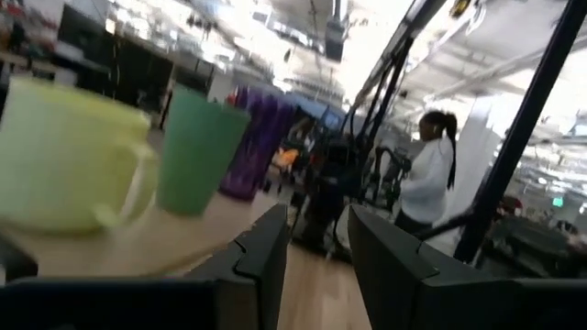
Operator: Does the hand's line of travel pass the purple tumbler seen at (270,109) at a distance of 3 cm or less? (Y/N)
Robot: N
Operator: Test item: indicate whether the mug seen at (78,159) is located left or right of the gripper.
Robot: left
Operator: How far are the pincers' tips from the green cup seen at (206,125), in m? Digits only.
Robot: 0.213
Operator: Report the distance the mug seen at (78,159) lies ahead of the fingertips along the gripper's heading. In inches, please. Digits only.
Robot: 3.2
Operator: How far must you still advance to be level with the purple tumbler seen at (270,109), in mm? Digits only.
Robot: 331
